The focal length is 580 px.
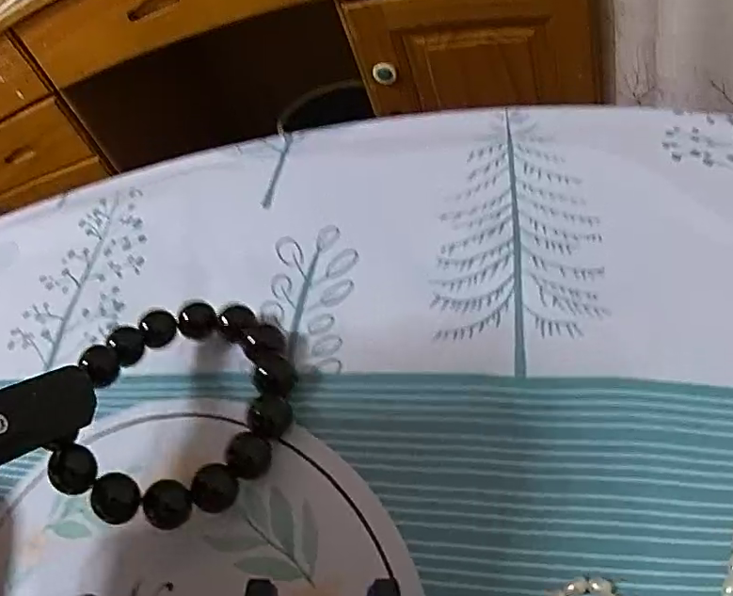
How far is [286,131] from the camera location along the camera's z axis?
44.24 inches

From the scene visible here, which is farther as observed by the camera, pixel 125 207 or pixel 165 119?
pixel 165 119

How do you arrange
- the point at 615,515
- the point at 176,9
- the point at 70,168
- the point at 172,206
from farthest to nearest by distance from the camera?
the point at 70,168, the point at 176,9, the point at 172,206, the point at 615,515

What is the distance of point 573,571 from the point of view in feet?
0.443

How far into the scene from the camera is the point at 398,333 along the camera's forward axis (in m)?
0.200

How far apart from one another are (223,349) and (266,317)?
0.021m

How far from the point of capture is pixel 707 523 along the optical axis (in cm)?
13.3

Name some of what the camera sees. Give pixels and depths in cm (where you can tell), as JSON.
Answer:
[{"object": "bracelet", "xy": [215, 490]}, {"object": "plate", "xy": [55, 551], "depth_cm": 17.9}]

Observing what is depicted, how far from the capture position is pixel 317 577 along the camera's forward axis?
151 millimetres

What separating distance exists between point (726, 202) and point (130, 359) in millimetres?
239

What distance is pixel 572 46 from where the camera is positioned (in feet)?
2.364

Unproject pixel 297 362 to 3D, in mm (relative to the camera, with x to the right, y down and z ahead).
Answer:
(-24, 23, 203)

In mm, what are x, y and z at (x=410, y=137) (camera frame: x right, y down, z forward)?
(22, -78, 271)

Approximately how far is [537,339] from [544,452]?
0.040 metres

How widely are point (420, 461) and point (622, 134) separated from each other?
0.588 ft

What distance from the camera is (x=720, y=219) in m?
0.199

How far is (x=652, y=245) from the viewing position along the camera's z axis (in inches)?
7.80

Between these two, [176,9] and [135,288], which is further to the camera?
[176,9]
